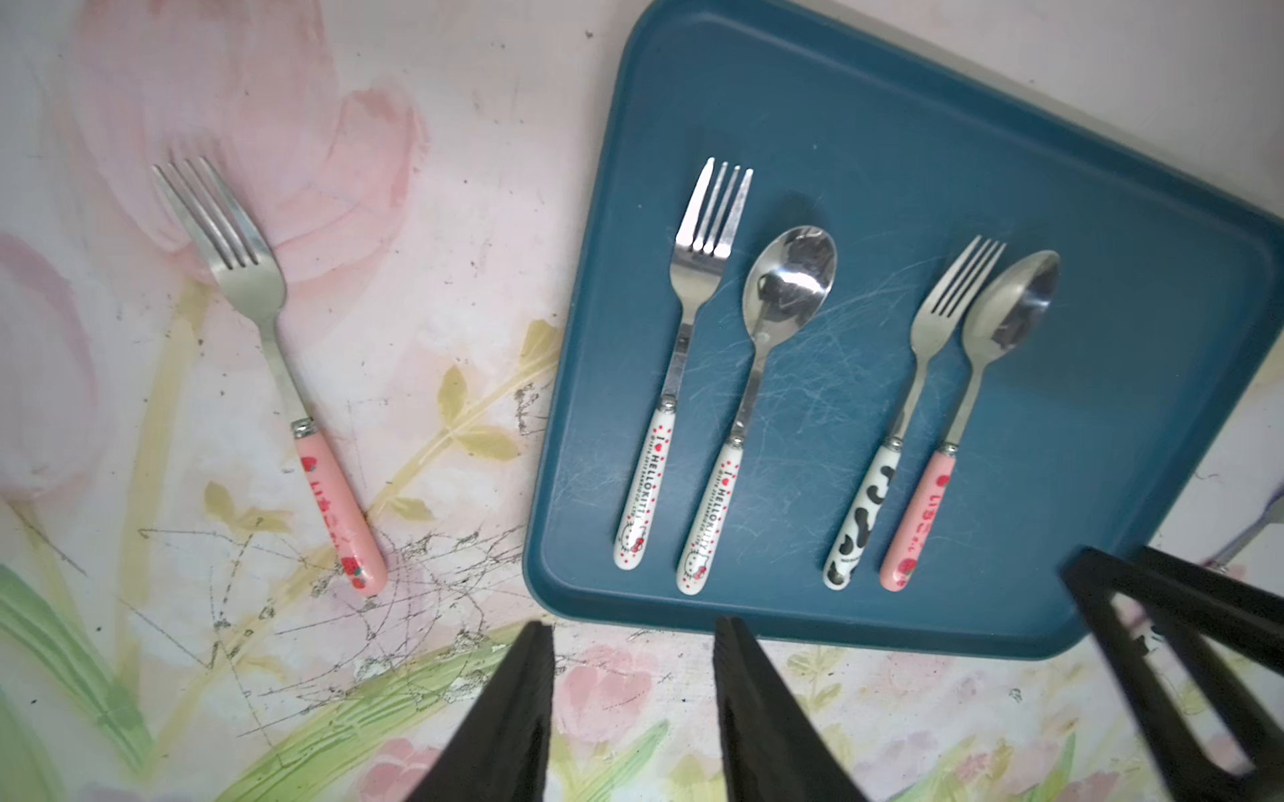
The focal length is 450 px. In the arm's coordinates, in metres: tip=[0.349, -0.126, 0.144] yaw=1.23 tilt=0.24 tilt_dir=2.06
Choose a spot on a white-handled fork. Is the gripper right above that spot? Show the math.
White-handled fork: at (651, 468)
Going straight down, the gripper lands at: (592, 426)
Error right in the image ≈ 0.026 m
Error up in the image ≈ -0.017 m
Image right, in the arm's axes = (cos(yaw), sin(yaw)) = (cos(1.23), sin(1.23)) = (0.334, 0.942)
Image up, in the arm's axes = (-sin(yaw), cos(yaw)) = (-0.942, 0.334)
Move = error right × image right + error up × image up = 0.026 × (0.334, 0.942) + (-0.017) × (-0.942, 0.334) = (0.025, 0.019) m
New position = tip + move = (0.349, -0.126) + (0.025, 0.019) = (0.374, -0.107) m
Distance to move = √(0.025² + 0.019²) = 0.031 m
Lined up (within 0.02 m)? 0.031 ≥ 0.02, so no
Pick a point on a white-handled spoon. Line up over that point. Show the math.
White-handled spoon: at (758, 362)
Going straight down, the gripper lands at: (592, 426)
Error right in the image ≈ 0.077 m
Error up in the image ≈ 0.027 m
Image right, in the arm's axes = (cos(yaw), sin(yaw)) = (cos(1.23), sin(1.23)) = (0.334, 0.942)
Image up, in the arm's axes = (-sin(yaw), cos(yaw)) = (-0.942, 0.334)
Move = error right × image right + error up × image up = 0.077 × (0.334, 0.942) + 0.027 × (-0.942, 0.334) = (0.000, 0.082) m
New position = tip + move = (0.349, -0.126) + (0.000, 0.082) = (0.349, -0.044) m
Distance to move = √(0.000² + 0.082²) = 0.082 m
Lined up already (within 0.02 m)? 0.082 ≥ 0.02, so no
